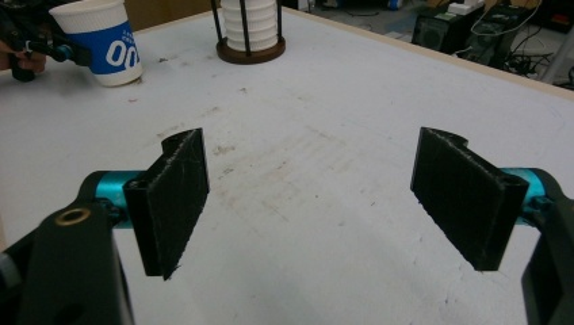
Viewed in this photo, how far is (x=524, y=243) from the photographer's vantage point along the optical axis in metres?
0.20

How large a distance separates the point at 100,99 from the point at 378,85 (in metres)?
0.34

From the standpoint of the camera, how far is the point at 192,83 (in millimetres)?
386

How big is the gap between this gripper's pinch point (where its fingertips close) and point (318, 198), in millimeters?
126

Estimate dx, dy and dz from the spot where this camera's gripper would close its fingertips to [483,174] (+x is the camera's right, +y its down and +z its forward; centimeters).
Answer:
(4.3, -0.5, -3.6)

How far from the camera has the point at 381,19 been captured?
2.51 meters

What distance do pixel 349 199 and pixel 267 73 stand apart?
236 millimetres

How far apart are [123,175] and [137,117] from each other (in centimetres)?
28.1

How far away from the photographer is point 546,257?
0.07 m

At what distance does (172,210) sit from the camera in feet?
0.27

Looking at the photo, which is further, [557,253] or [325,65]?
[325,65]

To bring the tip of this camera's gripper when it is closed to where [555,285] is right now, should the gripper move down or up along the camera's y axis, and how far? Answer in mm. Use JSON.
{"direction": "down", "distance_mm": 17}

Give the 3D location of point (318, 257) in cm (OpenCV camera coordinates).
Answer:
(2.2, 6.4, 19.8)

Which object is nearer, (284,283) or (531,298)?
(531,298)

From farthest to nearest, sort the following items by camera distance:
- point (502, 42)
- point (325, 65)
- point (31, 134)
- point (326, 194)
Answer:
point (502, 42), point (325, 65), point (31, 134), point (326, 194)

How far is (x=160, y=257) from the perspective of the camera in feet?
0.25

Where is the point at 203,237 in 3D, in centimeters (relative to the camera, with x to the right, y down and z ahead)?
(-6.0, 5.4, 21.3)

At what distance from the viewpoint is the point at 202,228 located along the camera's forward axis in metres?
0.22

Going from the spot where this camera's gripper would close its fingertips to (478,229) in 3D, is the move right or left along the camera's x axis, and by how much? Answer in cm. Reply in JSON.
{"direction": "right", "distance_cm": 4.2}

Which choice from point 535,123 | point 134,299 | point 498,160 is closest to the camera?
point 134,299

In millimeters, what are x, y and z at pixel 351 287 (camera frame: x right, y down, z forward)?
(41, 78, 183)

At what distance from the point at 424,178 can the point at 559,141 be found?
0.880 feet

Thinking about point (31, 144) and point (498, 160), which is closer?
point (498, 160)

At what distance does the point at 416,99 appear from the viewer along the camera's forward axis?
33.7 centimetres

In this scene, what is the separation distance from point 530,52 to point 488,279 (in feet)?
7.41

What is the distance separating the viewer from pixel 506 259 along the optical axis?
0.19m

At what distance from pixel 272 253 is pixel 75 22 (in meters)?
0.34
